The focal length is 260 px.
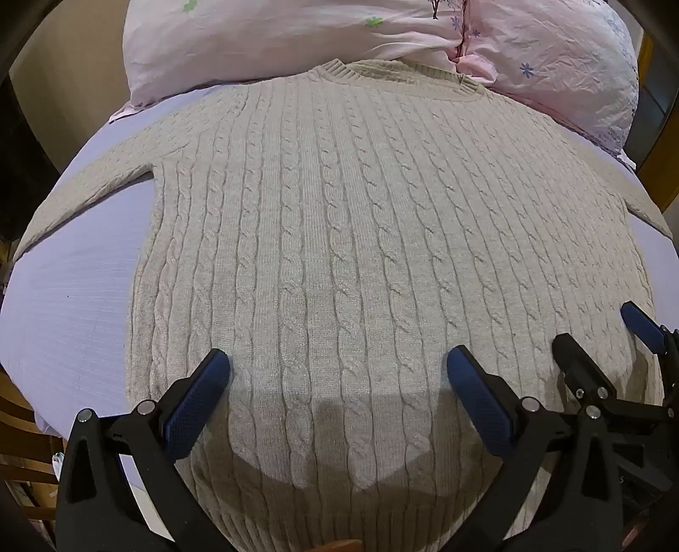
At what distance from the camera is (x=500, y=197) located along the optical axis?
0.521ft

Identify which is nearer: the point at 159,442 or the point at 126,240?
the point at 159,442

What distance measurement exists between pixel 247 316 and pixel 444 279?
101mm

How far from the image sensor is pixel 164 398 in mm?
66

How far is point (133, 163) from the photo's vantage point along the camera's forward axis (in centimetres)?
18.5

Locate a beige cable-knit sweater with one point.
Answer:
[340, 238]

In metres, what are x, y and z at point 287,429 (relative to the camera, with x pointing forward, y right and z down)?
(0.097, -0.021, 0.064)

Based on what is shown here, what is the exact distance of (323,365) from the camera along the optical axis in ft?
0.360

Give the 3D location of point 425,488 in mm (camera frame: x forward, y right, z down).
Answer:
(83, 39, 92)

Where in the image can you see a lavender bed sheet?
[77,297]

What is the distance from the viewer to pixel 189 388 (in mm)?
74

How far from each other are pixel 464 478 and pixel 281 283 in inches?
5.18

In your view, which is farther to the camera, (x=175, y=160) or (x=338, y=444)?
(x=175, y=160)

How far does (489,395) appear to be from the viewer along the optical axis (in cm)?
6.9

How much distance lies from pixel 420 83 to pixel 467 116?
0.093 m

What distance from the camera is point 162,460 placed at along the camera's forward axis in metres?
0.042

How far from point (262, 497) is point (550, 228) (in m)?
0.245

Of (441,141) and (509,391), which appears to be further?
(441,141)

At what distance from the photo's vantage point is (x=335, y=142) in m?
0.182
